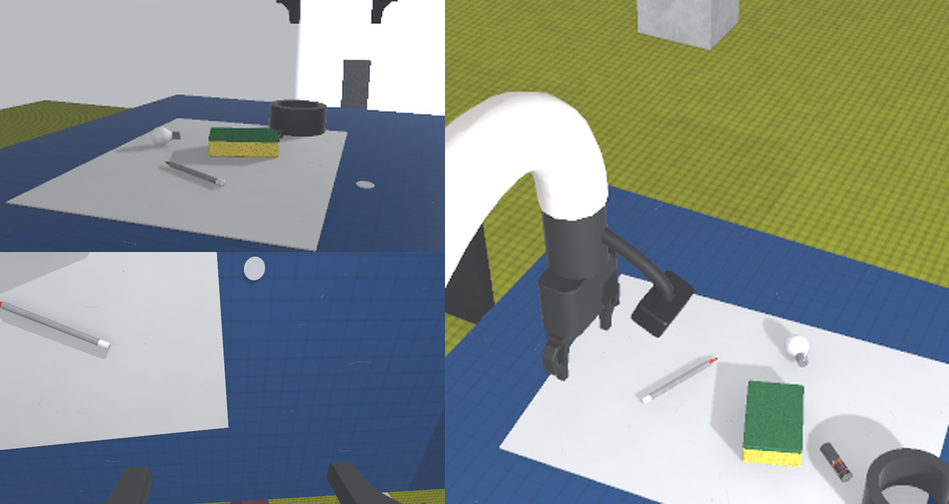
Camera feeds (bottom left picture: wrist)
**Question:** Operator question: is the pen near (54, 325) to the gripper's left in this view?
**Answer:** Yes.

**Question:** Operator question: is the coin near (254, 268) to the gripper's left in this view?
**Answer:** No.

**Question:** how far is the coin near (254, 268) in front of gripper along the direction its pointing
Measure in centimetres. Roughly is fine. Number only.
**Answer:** 20

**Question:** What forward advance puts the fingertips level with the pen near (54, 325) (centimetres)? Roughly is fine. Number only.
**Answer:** 19

